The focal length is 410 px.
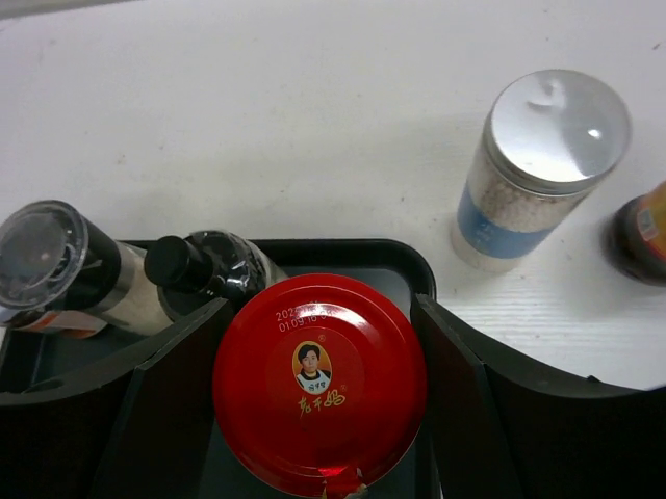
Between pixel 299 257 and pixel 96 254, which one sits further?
pixel 299 257

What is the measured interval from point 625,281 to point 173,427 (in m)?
0.313

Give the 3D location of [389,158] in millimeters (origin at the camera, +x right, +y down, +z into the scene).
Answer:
(47, -80, 348)

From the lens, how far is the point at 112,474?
0.072 m

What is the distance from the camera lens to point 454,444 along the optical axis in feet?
0.329

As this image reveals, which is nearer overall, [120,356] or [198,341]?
[120,356]

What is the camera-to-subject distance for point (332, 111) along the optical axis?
37.1 cm

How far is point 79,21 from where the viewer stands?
0.463 metres

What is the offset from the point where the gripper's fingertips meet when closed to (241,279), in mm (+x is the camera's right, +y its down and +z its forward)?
(-44, -6, 65)

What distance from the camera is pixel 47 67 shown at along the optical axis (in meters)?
0.449

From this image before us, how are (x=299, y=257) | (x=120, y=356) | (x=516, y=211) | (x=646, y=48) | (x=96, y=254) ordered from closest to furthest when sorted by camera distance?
(x=120, y=356) → (x=516, y=211) → (x=96, y=254) → (x=299, y=257) → (x=646, y=48)

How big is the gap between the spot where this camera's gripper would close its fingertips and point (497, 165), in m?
0.103

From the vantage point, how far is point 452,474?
0.103m

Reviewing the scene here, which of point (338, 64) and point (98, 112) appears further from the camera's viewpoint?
point (98, 112)

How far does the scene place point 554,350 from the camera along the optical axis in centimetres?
28.2

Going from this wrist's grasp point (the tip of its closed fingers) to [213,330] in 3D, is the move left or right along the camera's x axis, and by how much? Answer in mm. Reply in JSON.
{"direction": "left", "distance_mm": 33}

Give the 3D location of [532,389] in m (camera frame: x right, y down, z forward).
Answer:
(0.031, 0.022, 0.064)

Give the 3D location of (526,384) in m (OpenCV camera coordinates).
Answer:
(0.032, 0.022, 0.069)

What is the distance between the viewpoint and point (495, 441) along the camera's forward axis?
7.3 centimetres

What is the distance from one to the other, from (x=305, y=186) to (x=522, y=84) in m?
0.203

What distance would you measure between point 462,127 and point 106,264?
0.945 feet

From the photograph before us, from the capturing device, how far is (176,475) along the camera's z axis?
3.90 inches

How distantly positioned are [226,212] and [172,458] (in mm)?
278

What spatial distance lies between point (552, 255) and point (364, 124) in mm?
188

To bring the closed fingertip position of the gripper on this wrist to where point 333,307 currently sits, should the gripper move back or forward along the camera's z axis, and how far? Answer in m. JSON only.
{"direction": "back", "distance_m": 0.030}

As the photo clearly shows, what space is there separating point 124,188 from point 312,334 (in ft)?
1.104

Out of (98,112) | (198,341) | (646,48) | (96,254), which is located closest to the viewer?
(198,341)
